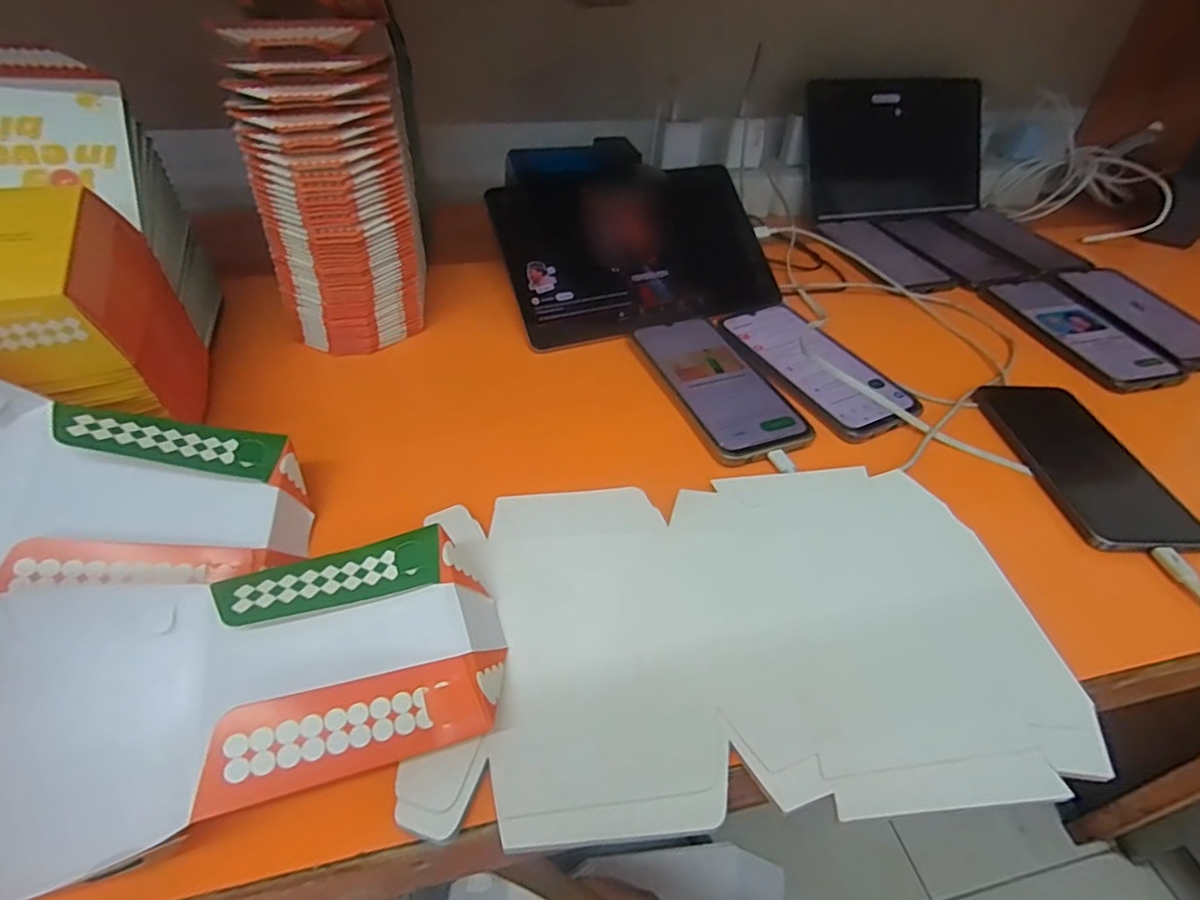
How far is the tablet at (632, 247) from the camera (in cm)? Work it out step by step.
Edge pixels: (508, 271), (752, 226)
Actual span across the line of sight ≈ 23.3 cm
Span in the image = √((752 − 508)² + (271 − 226)²) = 248 px
Focal length ≈ 590 px
Depth = focal length × actual span ÷ span in the image = 590 × 23.3 ÷ 248 = 55.4 cm
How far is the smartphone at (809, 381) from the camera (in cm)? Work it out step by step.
Edge pixels: (732, 316), (892, 428)
Actual span across the line of sight ≈ 16.3 cm
Span in the image = √((892 − 732)² + (428 − 316)²) = 195 px
Depth = focal length × actual span ÷ span in the image = 590 × 16.3 ÷ 195 = 49.3 cm
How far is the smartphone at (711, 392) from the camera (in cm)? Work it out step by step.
Edge pixels: (647, 326), (766, 455)
Actual span across the line of sight ≈ 13.9 cm
Span in the image = √((766 − 647)² + (455 − 326)²) = 176 px
Depth = focal length × actual span ÷ span in the image = 590 × 13.9 ÷ 176 = 46.6 cm
